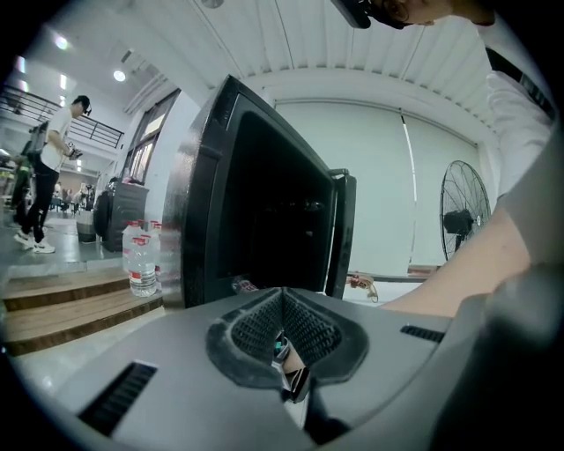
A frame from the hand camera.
**camera to the fridge door located at 341,232 distance pls
[feet] Use a full sentence.**
The camera is separated from the fridge door located at 341,232 by 1.4 feet.

**What's the distance from my viewpoint to point 311,203? [feet] Use a full sentence.**
Seen from the camera, point 311,203 lies at a depth of 1.5 feet.

**If you measured from the camera, would point 374,256 or point 322,101 be closer? Use a full sentence.**
Comparing how far point 374,256 and point 322,101 are from the camera, the nearer is point 374,256.

